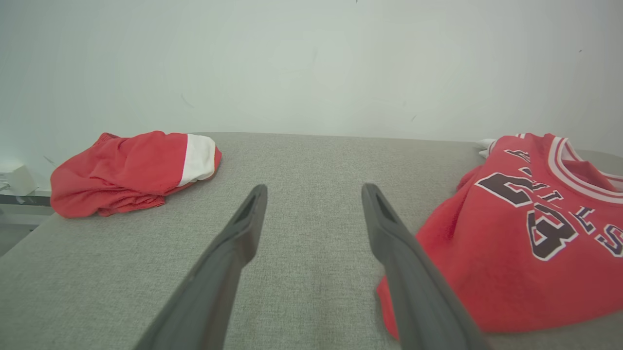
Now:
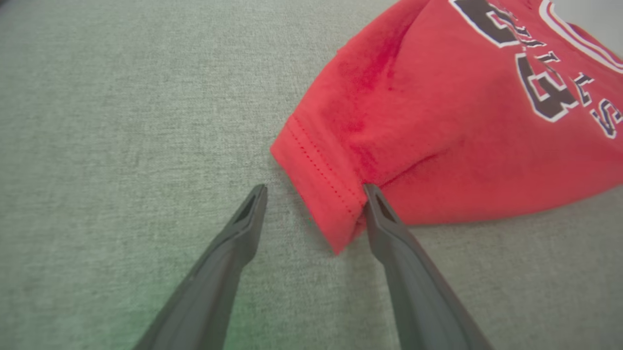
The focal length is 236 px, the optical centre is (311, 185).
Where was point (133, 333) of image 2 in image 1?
out of view
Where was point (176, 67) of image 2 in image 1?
[330, 228]
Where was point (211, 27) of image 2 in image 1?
[342, 197]
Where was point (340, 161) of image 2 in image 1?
hidden
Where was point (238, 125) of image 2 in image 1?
[372, 271]
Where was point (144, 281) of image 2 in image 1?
out of view
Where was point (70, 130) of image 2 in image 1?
[283, 267]
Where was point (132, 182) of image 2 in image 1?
[322, 304]
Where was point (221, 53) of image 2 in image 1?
[352, 218]
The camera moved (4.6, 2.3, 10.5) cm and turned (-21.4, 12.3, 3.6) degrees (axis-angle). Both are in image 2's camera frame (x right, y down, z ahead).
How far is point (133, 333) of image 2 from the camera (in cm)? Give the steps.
Same point in image 1: out of view, so can't triangulate
Depth ≈ 7.3 cm
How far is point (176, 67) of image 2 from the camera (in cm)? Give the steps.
Same point in image 1: (330, 228)
Lens distortion: small
With the camera's turn undone = (330, 228) rotated by (21.4, -12.3, -3.6) degrees = (278, 139)
Shift in x = 278 - 176 = 102 px
Pixels from centre = 278 - 311 = -33 px
Depth = (focal length × move right - pixels from centre × move ahead) / shift = (236 × 4.6 - (-33) × 10.5) / 102 = (1085.6 - (-346.5)) / 102 = 1432.1 / 102 = 14.0 cm
